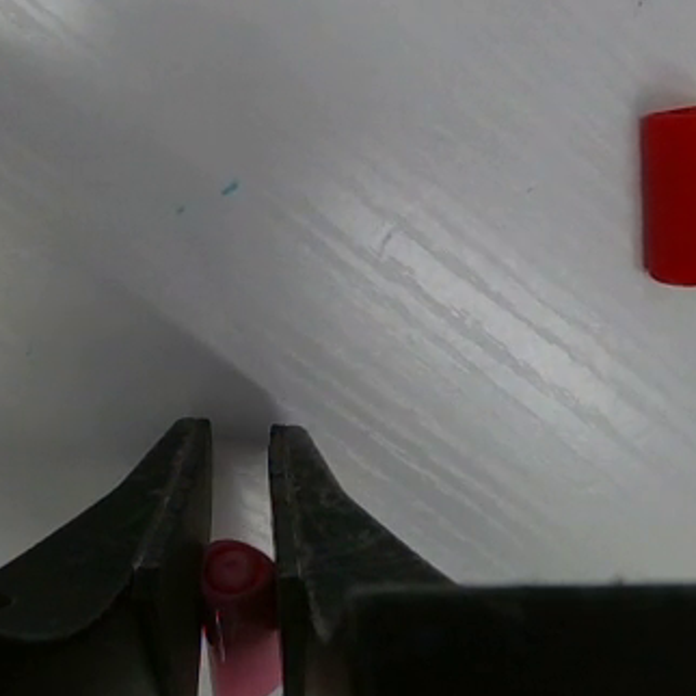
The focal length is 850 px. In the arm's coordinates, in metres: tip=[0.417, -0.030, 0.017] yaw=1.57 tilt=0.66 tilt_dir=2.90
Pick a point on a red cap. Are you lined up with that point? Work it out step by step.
Red cap: pixel (684, 139)
Going straight down, the gripper lands at: (239, 436)
Gap right in the image ≈ 0.075 m
Gap up in the image ≈ 0.051 m
Image right, in the arm's axes = (cos(yaw), sin(yaw)) = (cos(1.57), sin(1.57)) = (0.001, 1.000)
Image up, in the arm's axes = (-sin(yaw), cos(yaw)) = (-1.000, 0.001)
Move = gap right * image right + gap up * image up = 0.075 * (0.001, 1.000) + 0.051 * (-1.000, 0.001) = (-0.051, 0.075) m
New position = tip + move = (0.417, -0.030) + (-0.051, 0.075) = (0.366, 0.045) m
Distance to move = sqrt((-0.051)^2 + 0.075^2) = 0.091 m
Lined up (within 0.02 m)? 0.091 >= 0.02, so no
